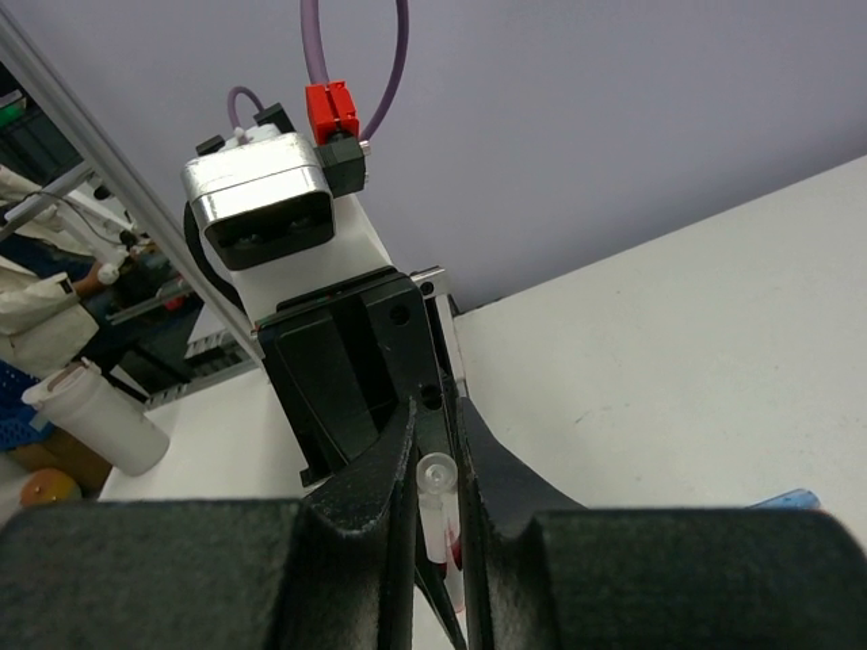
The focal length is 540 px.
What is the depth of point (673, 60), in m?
0.660
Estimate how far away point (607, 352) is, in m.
0.646
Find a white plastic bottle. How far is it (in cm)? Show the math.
Position in the image: (95, 408)
Opposite edges: (49, 376), (154, 465)
Size in the image = √((154 - 49)² + (465 - 376)²) = 138 px
True size ≈ 19.4 cm
Depth = focal length × true size / size in the image = 540 × 19.4 / 138 = 75.9 cm
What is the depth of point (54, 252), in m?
1.521
